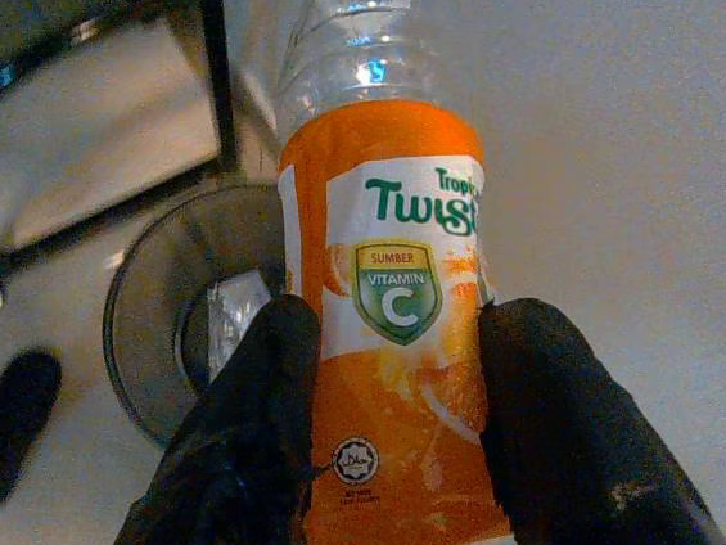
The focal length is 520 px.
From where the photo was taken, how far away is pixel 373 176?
10.9 cm

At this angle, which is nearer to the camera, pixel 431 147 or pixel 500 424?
pixel 500 424

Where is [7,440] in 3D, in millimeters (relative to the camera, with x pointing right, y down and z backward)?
(-424, 200, -618)

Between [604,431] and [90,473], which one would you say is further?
[90,473]

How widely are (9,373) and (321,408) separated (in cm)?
68.9

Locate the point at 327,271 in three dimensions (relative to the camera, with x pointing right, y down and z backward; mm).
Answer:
(-7, 0, -107)

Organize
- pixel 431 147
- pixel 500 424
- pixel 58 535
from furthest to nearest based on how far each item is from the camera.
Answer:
pixel 58 535 → pixel 431 147 → pixel 500 424

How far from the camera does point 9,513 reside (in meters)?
0.617

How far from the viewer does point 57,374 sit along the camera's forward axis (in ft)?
2.120

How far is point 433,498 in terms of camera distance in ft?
0.293

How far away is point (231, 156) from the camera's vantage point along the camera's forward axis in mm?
698

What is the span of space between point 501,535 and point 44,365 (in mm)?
699

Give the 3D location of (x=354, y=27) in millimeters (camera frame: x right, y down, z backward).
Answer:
(-2, -63, -136)

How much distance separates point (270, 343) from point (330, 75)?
0.074 metres

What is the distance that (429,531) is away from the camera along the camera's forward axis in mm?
89

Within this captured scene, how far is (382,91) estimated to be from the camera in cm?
12.6

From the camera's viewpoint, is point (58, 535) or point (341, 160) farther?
point (58, 535)

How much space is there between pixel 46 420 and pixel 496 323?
2.305 ft

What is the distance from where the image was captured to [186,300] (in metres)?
0.642

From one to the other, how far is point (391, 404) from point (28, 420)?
68.9 centimetres

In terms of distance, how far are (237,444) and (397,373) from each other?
0.037m

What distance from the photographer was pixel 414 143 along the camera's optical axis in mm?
112

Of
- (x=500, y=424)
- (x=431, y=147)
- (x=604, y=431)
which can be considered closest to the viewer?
(x=604, y=431)
